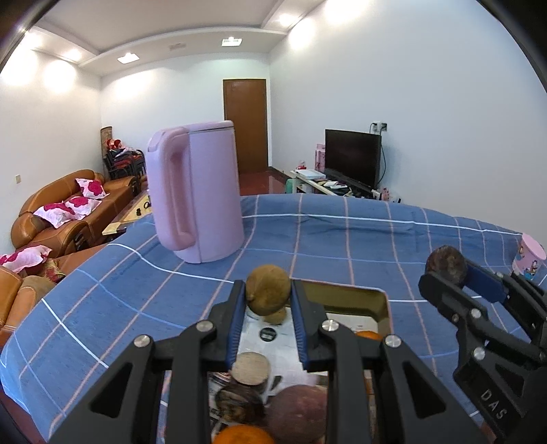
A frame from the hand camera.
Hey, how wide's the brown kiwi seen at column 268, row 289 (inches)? 0.9
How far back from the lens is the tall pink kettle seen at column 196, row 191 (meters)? 0.273
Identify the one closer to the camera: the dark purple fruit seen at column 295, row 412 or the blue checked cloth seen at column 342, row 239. dark purple fruit
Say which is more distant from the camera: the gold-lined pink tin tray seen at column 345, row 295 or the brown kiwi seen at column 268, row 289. gold-lined pink tin tray
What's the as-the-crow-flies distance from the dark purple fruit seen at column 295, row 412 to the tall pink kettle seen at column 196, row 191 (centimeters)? 27.3
